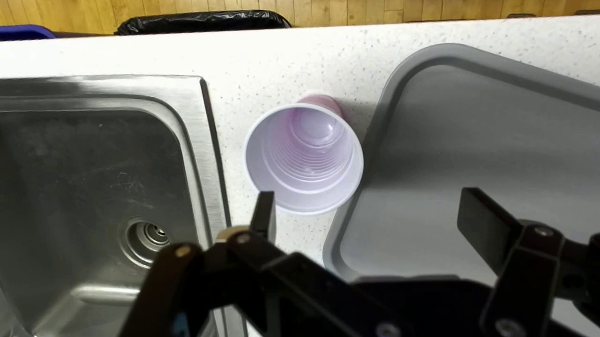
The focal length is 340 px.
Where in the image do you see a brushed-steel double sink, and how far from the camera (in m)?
(194,131), 0.390 m

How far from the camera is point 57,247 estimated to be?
0.65 m

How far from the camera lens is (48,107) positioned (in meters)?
0.41

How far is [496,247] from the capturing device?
0.13m

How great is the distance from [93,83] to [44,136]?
28.0 cm

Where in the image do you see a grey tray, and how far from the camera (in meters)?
[422, 164], 0.367 meters

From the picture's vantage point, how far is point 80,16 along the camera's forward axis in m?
1.31

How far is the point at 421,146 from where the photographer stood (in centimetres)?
35.9

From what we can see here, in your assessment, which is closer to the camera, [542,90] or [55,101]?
[542,90]

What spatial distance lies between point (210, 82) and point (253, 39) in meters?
0.07

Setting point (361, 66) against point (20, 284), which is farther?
point (20, 284)

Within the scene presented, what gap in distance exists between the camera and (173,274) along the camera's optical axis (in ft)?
0.32

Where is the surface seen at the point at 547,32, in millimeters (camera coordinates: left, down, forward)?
(-217, -117, 305)

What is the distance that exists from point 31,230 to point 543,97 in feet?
2.57

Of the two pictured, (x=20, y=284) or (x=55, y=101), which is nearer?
(x=55, y=101)

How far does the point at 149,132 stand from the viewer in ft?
1.79

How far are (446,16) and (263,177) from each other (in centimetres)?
112.2

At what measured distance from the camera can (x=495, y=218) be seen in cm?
13.1

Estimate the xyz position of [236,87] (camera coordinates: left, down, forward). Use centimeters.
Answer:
(7.1, -8.2, 36.4)
